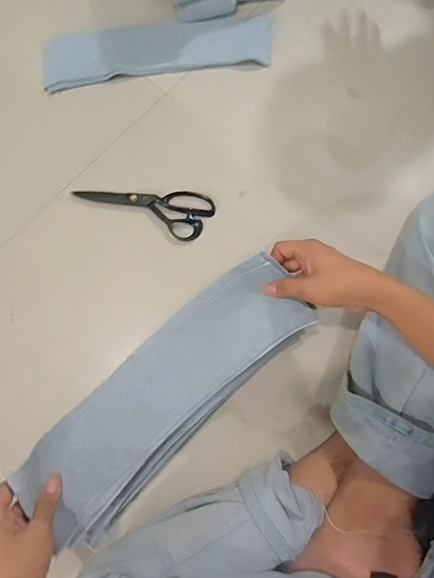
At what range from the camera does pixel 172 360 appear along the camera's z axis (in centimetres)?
49.6

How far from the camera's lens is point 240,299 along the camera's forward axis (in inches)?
19.42

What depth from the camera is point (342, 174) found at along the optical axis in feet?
2.026

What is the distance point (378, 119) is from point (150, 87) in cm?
38.9

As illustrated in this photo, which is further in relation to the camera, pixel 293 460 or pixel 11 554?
pixel 293 460

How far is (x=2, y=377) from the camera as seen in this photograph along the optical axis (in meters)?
0.585

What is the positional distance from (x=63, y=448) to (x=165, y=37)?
0.688 metres

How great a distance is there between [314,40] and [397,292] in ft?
1.828

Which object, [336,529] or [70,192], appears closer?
[336,529]

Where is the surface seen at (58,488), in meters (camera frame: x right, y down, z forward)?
(-0.173, 0.218, 0.429)

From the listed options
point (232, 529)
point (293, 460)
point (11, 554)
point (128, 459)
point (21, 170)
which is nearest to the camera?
point (11, 554)

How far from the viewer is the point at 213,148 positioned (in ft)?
2.095

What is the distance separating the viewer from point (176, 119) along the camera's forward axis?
64.6 centimetres

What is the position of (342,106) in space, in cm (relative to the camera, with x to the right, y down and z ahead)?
(21.3, -30.8, 66.5)

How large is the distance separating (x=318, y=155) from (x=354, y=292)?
30.6 centimetres

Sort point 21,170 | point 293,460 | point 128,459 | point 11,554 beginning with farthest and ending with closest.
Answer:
point 21,170
point 293,460
point 128,459
point 11,554

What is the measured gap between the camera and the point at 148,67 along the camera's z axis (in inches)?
27.23

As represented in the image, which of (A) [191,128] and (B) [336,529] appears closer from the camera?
(B) [336,529]

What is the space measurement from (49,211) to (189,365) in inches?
13.26

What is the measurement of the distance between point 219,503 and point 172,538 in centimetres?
6.2

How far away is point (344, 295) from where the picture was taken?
0.414 m

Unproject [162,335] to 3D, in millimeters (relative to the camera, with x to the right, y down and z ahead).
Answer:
(-69, 59, 497)

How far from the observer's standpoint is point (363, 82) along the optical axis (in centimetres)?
67.7
